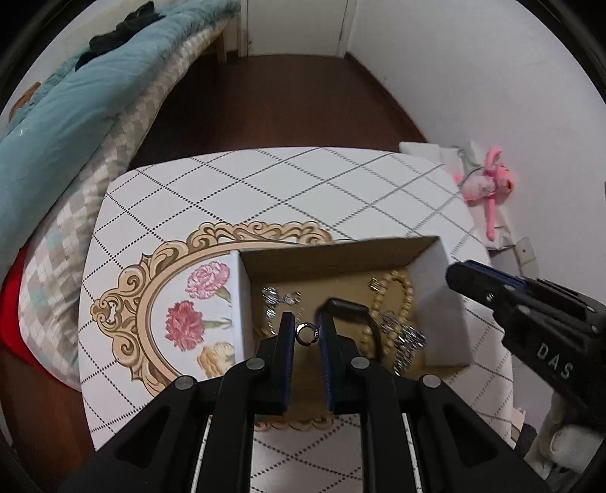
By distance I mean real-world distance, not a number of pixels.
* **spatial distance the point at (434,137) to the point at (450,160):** 298 millimetres.
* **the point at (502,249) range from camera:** 623 millimetres.
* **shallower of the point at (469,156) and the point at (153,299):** The point at (153,299).
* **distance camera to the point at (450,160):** 698 millimetres.
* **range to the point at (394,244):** 187 millimetres.
